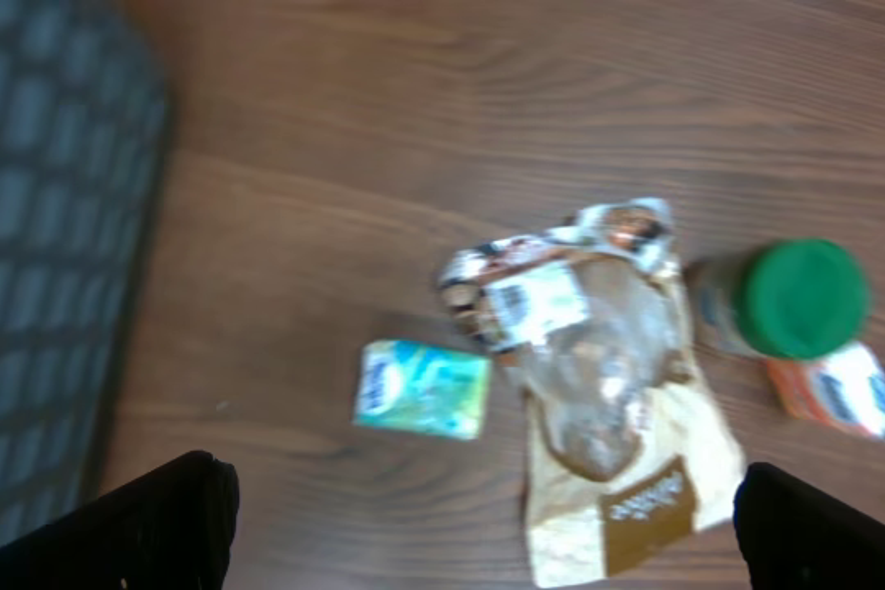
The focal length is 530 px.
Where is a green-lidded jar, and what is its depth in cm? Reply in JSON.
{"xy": [779, 297], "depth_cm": 27.9}
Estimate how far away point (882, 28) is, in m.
0.382
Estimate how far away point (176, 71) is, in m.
0.350
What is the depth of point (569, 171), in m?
0.363
